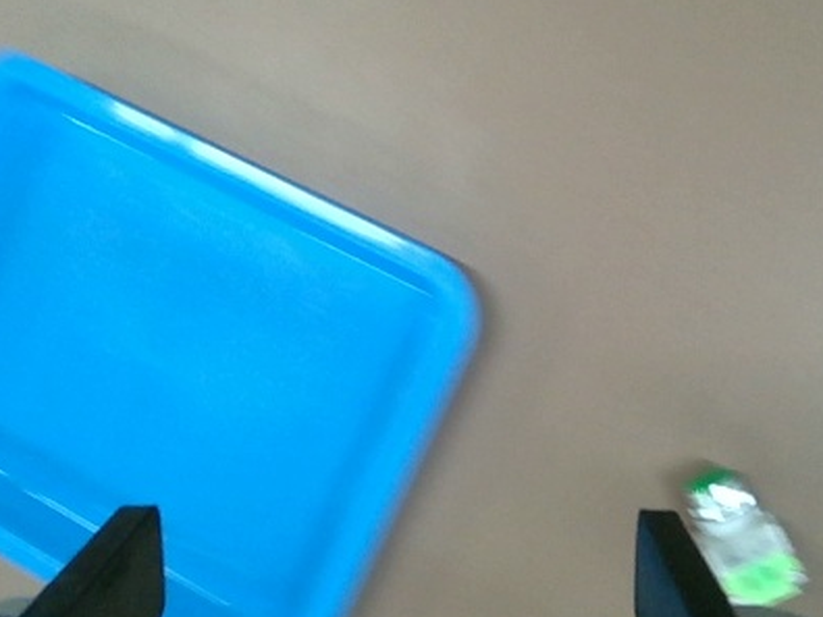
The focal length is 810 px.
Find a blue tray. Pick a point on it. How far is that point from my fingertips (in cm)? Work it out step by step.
Where the fingertips would meet: pixel (398, 554), depth: about 16.4 cm
Blue tray: pixel (113, 314), depth: about 47.7 cm
Ahead = object depth - fingertip depth = 47.7 - 16.4 = 31.3 cm
Right of the fingertips: about -18.9 cm
Down from the fingertips: about -2.4 cm
Straight-line distance = sqrt(ahead^2 + right^2 + down^2) = sqrt(31.3^2 + (-18.9)^2 + (-2.4)^2) = 36.6 cm
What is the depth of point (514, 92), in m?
0.443
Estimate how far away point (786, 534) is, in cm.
42.0
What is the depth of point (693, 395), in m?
0.428
